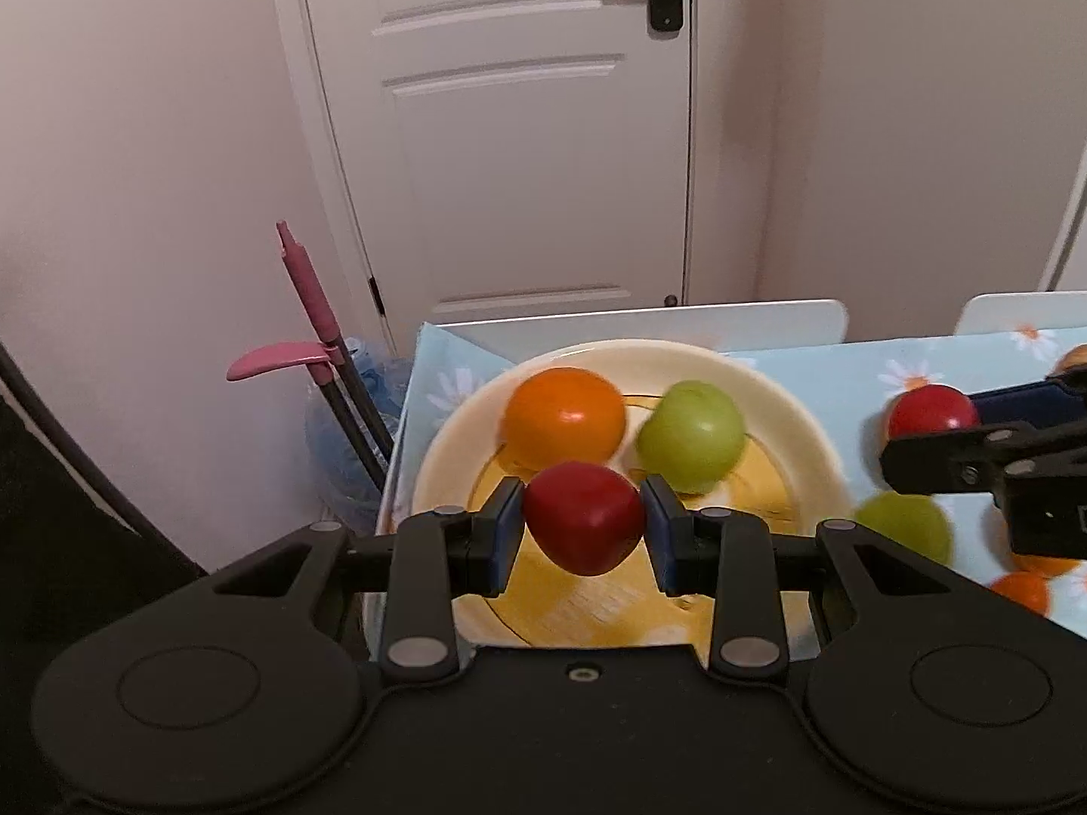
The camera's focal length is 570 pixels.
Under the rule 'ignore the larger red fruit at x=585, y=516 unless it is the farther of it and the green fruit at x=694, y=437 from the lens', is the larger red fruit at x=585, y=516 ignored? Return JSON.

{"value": "yes"}

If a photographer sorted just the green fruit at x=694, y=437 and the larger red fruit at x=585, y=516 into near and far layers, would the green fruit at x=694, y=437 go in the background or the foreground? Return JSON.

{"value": "the background"}

